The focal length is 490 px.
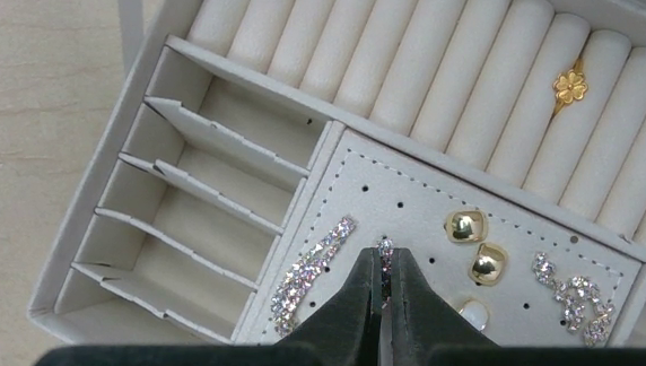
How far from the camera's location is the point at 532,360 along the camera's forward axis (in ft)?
0.102

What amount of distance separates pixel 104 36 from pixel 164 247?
12.5cm

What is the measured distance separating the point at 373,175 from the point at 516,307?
6.0cm

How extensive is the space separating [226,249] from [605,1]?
0.157 m

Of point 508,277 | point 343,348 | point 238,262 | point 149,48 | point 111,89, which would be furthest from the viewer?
point 111,89

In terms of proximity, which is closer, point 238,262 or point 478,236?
point 478,236

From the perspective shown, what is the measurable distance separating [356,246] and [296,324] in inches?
1.21

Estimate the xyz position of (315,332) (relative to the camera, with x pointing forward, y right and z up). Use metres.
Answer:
(0.082, -0.001, -0.025)

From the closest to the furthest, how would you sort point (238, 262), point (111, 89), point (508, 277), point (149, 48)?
1. point (508, 277)
2. point (149, 48)
3. point (238, 262)
4. point (111, 89)

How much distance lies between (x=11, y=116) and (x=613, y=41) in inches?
10.98

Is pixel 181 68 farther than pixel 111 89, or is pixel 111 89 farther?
pixel 111 89

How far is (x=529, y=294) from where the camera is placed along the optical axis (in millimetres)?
142

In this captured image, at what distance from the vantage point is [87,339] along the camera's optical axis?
166mm

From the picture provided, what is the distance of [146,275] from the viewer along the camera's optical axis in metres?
0.200

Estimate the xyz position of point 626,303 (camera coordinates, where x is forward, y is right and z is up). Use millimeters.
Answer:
(135, 91, -36)

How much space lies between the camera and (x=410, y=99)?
15.9 centimetres

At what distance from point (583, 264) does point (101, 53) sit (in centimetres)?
24.2

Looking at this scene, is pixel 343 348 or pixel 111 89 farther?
pixel 111 89

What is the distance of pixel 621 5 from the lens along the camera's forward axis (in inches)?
5.41

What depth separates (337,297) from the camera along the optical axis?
10.2 cm

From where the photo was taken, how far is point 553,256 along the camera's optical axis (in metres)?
0.142

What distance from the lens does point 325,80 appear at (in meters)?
0.166

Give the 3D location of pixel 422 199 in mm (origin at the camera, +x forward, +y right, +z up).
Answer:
(151, 31, -5)
